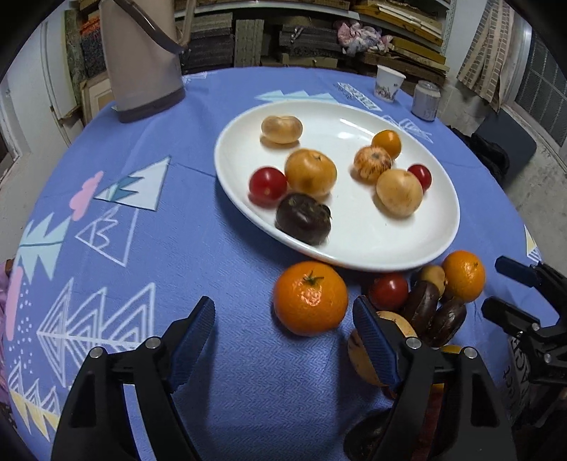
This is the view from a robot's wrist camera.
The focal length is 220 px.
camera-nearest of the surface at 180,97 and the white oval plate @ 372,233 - The white oval plate @ 372,233
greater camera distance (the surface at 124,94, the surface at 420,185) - The surface at 124,94
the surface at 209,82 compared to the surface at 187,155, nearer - The surface at 187,155
